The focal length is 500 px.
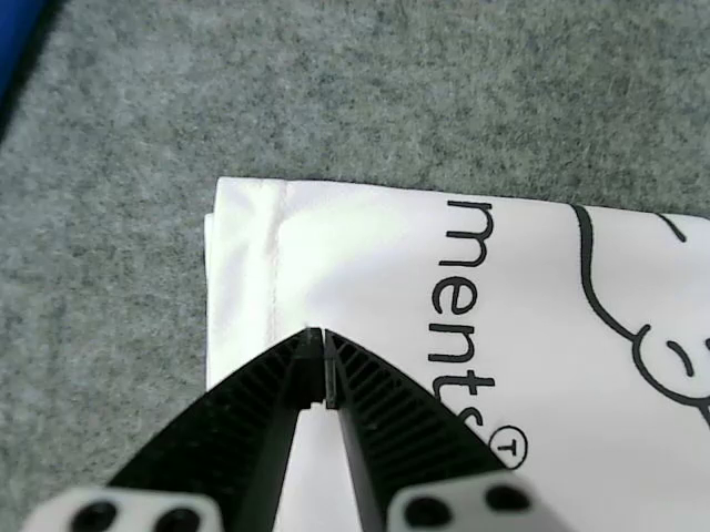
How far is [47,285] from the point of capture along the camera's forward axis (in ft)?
0.526

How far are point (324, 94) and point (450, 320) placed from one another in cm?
8.1

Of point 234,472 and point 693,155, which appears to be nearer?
point 234,472

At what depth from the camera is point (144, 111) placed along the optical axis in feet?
0.524

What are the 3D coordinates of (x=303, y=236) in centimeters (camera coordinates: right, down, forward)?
(-1.1, -0.7, 15.3)

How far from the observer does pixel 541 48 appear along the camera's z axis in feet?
0.526

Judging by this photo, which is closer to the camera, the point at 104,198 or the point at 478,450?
the point at 478,450

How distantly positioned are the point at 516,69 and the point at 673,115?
51 mm

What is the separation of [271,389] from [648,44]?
0.155 meters

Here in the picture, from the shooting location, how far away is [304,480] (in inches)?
5.77

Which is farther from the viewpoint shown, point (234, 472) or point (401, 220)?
point (401, 220)

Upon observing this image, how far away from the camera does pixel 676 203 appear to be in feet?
0.525

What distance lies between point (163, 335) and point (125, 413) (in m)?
0.027

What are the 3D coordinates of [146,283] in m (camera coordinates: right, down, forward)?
(-0.061, 0.007, 0.160)

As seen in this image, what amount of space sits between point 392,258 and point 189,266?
0.064 meters

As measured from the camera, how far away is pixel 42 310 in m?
0.160

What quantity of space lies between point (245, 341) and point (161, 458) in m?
0.069

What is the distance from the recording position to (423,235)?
0.152 meters

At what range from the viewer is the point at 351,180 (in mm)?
160

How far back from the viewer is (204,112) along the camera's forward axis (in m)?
0.160

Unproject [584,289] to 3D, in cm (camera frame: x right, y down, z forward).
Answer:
(7.3, 0.9, 15.3)
